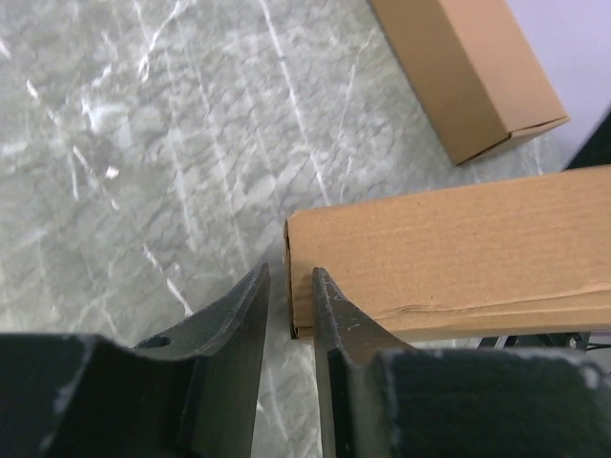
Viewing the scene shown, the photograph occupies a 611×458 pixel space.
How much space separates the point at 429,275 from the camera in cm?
14.6

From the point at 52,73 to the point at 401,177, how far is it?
26.2 cm

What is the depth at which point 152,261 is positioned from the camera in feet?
0.644

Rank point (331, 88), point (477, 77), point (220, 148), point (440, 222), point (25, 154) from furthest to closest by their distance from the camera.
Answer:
point (477, 77)
point (331, 88)
point (220, 148)
point (25, 154)
point (440, 222)

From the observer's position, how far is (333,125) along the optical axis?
307 mm

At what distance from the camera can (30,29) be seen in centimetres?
20.1

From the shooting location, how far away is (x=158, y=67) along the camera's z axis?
0.775ft

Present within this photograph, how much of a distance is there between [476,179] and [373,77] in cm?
15.8

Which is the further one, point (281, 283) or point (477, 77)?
point (477, 77)

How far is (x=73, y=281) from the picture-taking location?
6.86 inches

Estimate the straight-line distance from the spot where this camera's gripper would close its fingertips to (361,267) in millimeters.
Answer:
30

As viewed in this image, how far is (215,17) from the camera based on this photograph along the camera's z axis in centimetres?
27.6

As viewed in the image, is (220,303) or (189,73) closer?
(220,303)

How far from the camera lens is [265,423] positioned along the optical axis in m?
0.201

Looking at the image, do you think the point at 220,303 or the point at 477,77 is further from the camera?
the point at 477,77

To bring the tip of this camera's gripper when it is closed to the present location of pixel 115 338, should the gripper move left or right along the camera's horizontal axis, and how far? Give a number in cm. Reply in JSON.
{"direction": "left", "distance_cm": 8.3}

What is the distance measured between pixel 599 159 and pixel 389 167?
0.167 meters

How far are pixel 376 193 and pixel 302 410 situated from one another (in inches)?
6.91

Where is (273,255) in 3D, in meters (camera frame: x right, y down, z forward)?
(-0.019, 0.015, 0.237)

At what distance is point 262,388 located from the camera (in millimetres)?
206

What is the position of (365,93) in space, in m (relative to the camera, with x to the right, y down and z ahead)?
(0.057, -0.127, 0.345)

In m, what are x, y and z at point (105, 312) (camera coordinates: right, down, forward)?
(-0.095, 0.039, 0.177)

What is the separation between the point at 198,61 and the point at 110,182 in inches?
4.38

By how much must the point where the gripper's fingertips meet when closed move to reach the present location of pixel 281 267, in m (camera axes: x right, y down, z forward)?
(-0.009, 0.005, 0.088)

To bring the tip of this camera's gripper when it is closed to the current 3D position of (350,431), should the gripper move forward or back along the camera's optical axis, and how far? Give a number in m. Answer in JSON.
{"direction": "back", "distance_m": 0.091}

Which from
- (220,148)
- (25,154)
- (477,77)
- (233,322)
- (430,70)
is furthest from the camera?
(430,70)

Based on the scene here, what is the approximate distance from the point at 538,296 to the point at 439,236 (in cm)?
4.1
